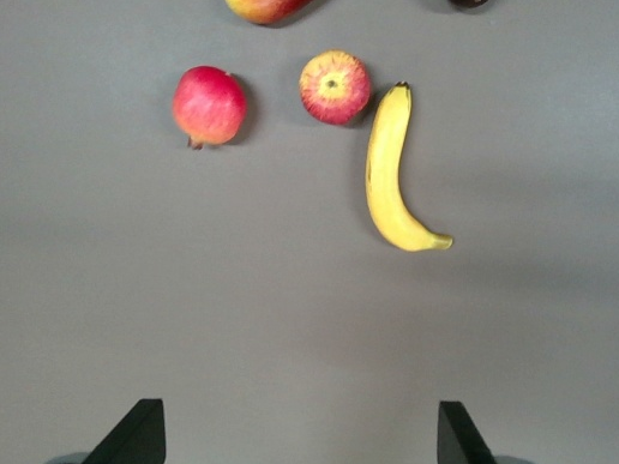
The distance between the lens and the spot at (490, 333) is 57.0 centimetres.
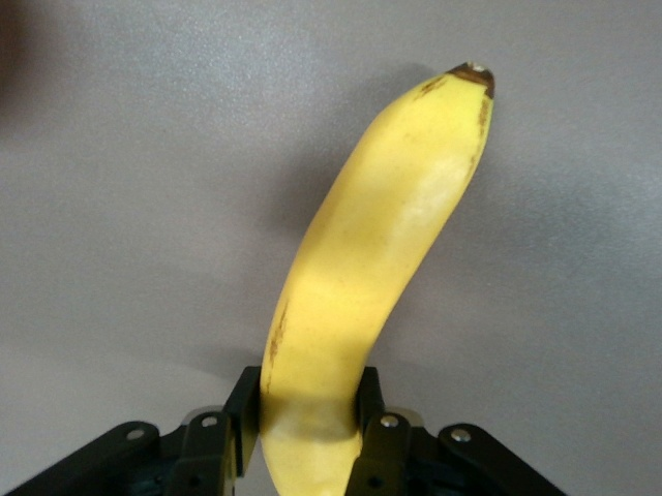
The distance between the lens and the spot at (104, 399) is 18.5 centimetres.
